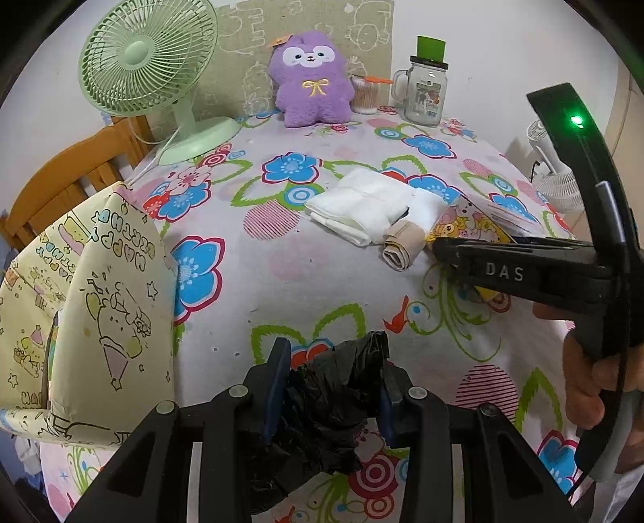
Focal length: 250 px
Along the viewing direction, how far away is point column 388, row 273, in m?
approximately 0.181 metres
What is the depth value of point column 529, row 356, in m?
approximately 0.134 metres
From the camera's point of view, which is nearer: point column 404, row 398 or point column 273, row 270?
point column 404, row 398
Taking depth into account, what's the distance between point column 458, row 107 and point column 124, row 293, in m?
approximately 0.732 metres
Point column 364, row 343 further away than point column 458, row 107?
no
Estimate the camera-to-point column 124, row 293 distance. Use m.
approximately 0.101 metres
